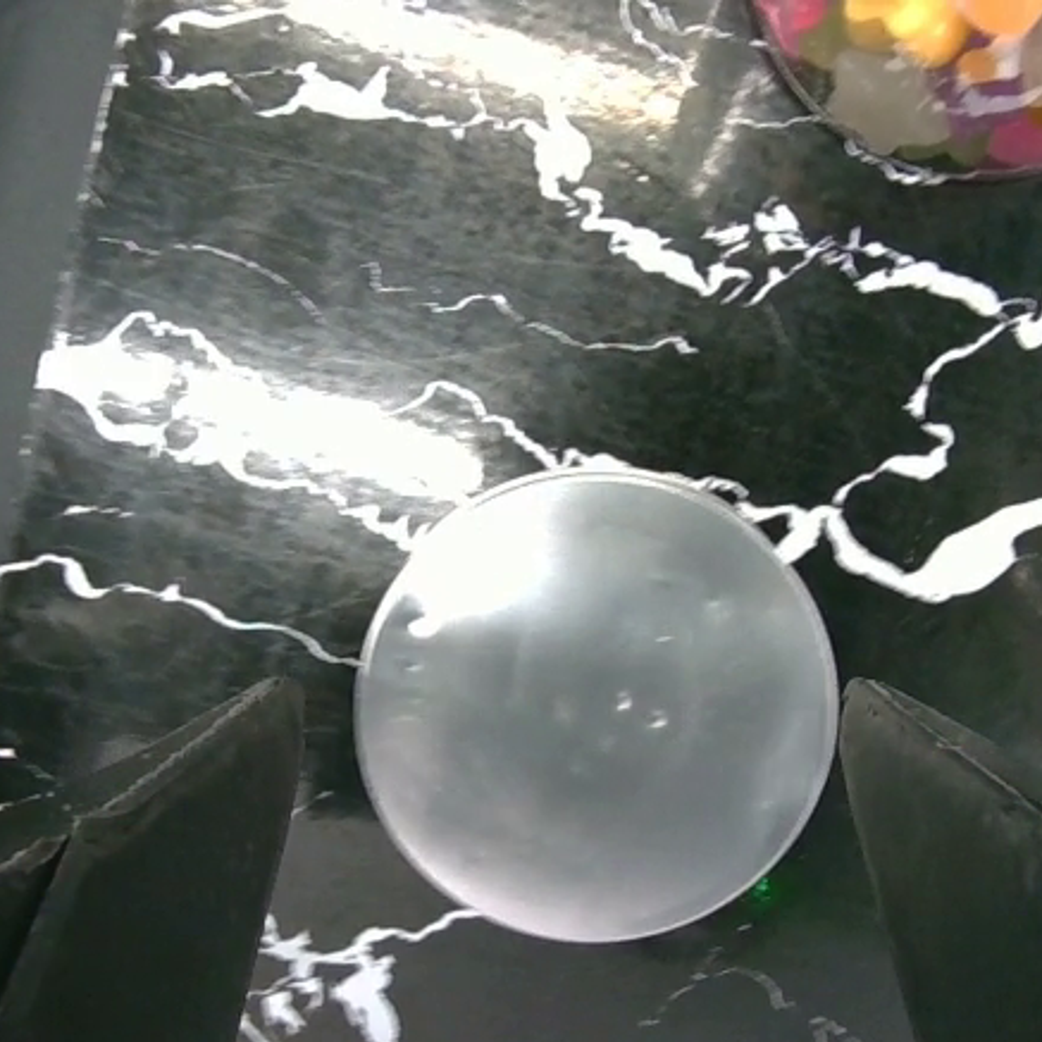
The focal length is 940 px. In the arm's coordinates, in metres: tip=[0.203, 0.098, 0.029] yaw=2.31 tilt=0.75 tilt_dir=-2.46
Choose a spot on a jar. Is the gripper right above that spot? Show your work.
Jar: pixel (976, 89)
Spot straight below the gripper: (568, 704)
Gap right in the image ≈ 0.061 m
Gap up in the image ≈ 0.092 m
Image right, in the arm's axes = (cos(yaw), sin(yaw)) = (cos(2.31), sin(2.31)) = (-0.674, 0.739)
Image up, in the arm's axes = (-sin(yaw), cos(yaw)) = (-0.739, -0.674)
Move = gap right × image right + gap up × image up = 0.061 × (-0.674, 0.739) + 0.092 × (-0.739, -0.674) = (-0.109, -0.017) m
New position = tip + move = (0.203, 0.098) + (-0.109, -0.017) = (0.094, 0.081) m
Length of the move = √((-0.109)² + (-0.017)²) = 0.110 m
Lined up (within 0.02 m)? 0.110 ≥ 0.02, so no
